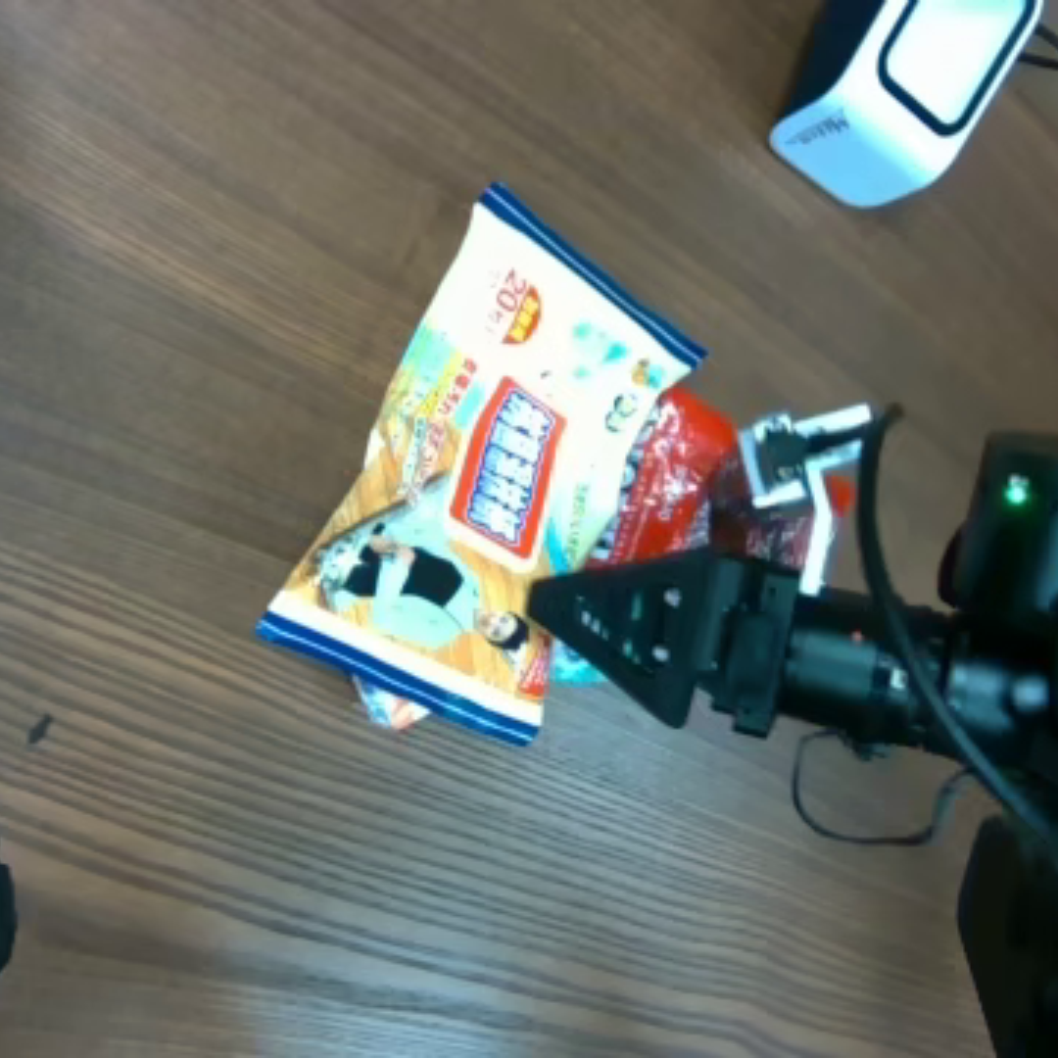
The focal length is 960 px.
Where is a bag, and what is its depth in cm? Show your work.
Pixel: (480, 486)
Edge pixels: (382, 411), (604, 526)
Size in the image = sqrt((604 - 382)^2 + (526 - 411)^2) = 250 px
True size: about 12.0 cm
Depth = focal length * true size / size in the image = 960 * 12.0 / 250 = 46.1 cm
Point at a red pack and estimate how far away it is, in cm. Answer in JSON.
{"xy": [677, 486], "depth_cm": 48.3}
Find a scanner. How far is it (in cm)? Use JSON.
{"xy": [903, 74], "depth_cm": 47.2}
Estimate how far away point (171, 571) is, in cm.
40.3
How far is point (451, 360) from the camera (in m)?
0.427
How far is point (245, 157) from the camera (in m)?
0.399
